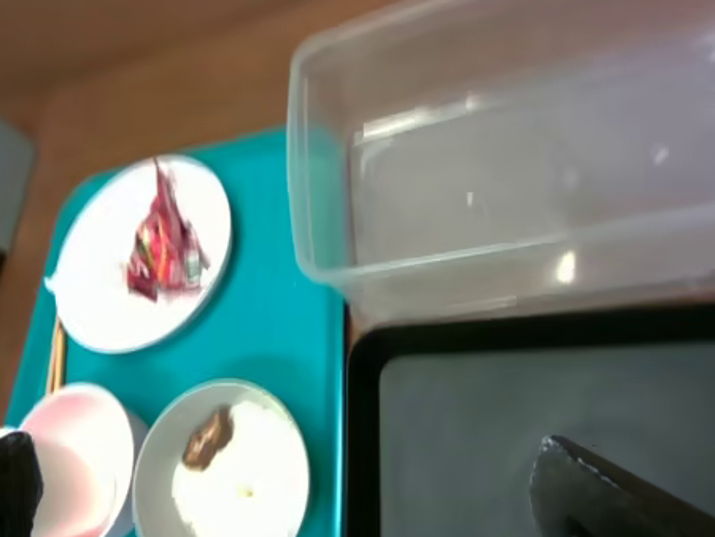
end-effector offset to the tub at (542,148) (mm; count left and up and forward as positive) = -182, 0, 297
